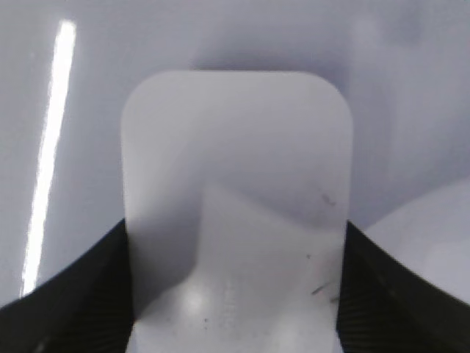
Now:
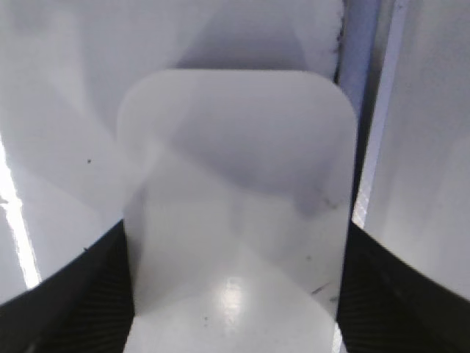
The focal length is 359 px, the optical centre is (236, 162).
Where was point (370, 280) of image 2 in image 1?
on the gripper
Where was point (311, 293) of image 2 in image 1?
moved
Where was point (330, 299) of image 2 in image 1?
moved
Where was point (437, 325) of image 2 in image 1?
on the gripper
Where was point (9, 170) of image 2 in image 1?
out of view
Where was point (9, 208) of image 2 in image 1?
out of view
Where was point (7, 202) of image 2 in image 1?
out of view
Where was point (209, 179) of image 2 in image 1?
out of view
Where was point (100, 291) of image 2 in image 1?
on the gripper
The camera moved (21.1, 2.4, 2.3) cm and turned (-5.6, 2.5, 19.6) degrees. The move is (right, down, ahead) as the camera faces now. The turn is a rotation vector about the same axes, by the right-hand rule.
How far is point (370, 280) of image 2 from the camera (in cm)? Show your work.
In image 1: it moves with the camera, so can't triangulate
Estimated depth ≈ 8.4 cm
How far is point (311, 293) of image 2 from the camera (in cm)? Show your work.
In image 1: it moved, so can't triangulate
Estimated depth ≈ 9.9 cm
